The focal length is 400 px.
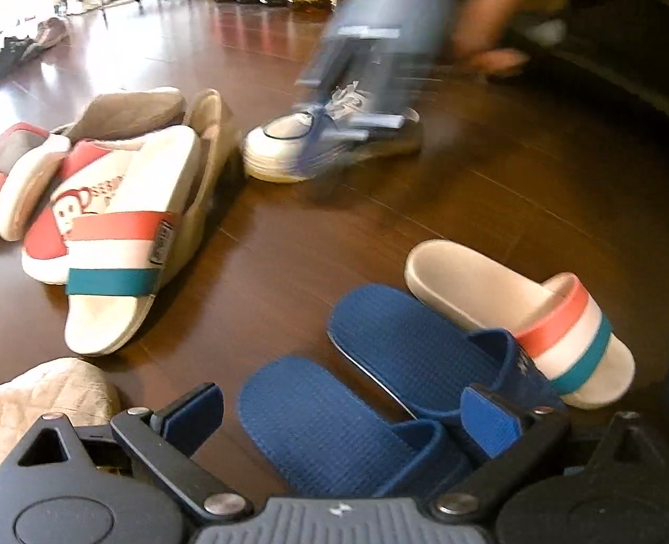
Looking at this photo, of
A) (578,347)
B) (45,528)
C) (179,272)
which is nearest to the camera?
(45,528)

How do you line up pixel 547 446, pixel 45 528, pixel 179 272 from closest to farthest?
1. pixel 45 528
2. pixel 547 446
3. pixel 179 272

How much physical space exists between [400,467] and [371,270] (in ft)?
0.633

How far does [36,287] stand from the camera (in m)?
0.360

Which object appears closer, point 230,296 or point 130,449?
point 130,449

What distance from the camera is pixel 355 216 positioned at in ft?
1.400

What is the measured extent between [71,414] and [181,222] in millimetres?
198

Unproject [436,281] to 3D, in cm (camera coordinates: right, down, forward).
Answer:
(9.0, 0.8, 34.1)

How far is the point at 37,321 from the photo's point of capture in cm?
33.2

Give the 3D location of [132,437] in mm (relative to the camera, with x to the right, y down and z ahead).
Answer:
(-47, 38, 78)

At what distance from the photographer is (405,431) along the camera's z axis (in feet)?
0.803

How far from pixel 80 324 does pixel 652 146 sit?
102.7cm

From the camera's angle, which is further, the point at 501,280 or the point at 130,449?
the point at 501,280

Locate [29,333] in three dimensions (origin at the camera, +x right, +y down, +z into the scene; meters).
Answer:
(-0.322, 0.059, 0.323)

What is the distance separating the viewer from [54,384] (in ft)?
0.777

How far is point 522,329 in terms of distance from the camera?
29.8cm

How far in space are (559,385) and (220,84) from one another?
0.727 meters

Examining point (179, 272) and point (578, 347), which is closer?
point (578, 347)

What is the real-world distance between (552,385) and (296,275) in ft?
0.809

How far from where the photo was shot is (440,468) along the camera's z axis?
0.213 meters

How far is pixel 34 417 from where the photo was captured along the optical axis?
216mm

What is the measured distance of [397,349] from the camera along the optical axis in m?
0.296

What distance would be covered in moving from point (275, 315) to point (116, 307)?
0.461 ft
